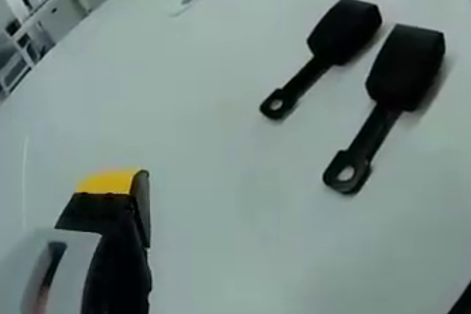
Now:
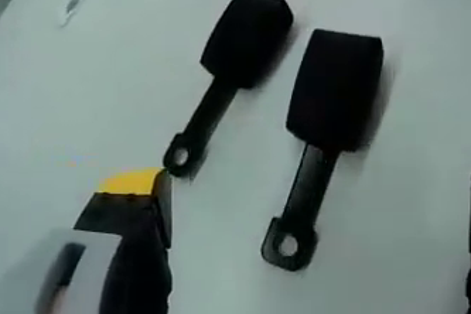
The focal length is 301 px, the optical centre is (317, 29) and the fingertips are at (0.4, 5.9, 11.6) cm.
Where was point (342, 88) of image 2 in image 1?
[410, 62]
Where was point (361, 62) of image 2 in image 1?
[427, 49]
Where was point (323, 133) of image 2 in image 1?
[391, 96]
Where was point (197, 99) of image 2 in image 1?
[297, 68]
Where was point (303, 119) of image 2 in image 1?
[377, 84]
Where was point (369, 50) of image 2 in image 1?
[435, 41]
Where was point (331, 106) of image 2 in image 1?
[400, 74]
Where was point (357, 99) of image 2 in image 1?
[421, 73]
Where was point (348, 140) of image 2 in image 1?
[410, 102]
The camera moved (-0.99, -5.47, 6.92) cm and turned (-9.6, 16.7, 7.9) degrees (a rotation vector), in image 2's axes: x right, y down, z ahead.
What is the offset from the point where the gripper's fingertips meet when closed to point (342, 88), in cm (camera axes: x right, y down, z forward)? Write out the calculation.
Same point in image 1: (410, 62)
Lens distortion: small
With the camera's turn undone = (410, 62) rotated by (9.6, -16.7, -7.9) degrees = (319, 4)
Parallax in y = 4 − 88 = -84 px
Pixels from centre = 4 − 29 = -25 px
Depth = (focal length × move down − pixels from centre × move ahead) ÷ parallax = (301 × (-5.47) − (-25) × 6.92) ÷ (-84) = (-1646.47 − (-173)) ÷ (-84) = -1473.47 ÷ (-84) = 17.5 cm
Right of the camera = (x − centre x) × depth ÷ focal length = (342 − 317) × 17.5 ÷ 301 = 1.5 cm
Down from the camera = (y − centre y) × depth ÷ focal length = (88 − 29) × 17.5 ÷ 301 = 3.4 cm
Offset = (right, down, depth) − fingertips = (1.5, 3.4, 17.5) − (0.4, 5.9, 11.6) = (1.1, -2.5, 5.9) cm
Is that point where the fingertips would close? no
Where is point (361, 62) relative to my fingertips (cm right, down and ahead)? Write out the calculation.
Same point in image 1: (427, 49)
Lens distortion: small
With the camera's turn undone = (427, 49) rotated by (9.6, -16.7, -7.9) degrees = (333, -10)
Parallax in y = -10 − 62 = -72 px
Pixels from centre = -10 − 29 = -39 px
Depth = (focal length × move down − pixels from centre × move ahead) ÷ parallax = (301 × (-5.47) − (-39) × 6.92) ÷ (-72) = (-1646.47 − (-269.88)) ÷ (-72) = -1376.59 ÷ (-72) = 19.1 cm
Right of the camera = (x − centre x) × depth ÷ focal length = (361 − 317) × 19.1 ÷ 301 = 2.8 cm
Down from the camera = (y − centre y) × depth ÷ focal length = (62 − 29) × 19.1 ÷ 301 = 2.1 cm
Offset = (right, down, depth) − fingertips = (2.8, 2.1, 19.1) − (0.4, 5.9, 11.6) = (2.4, -3.8, 7.5) cm
Is that point where the fingertips would close? no
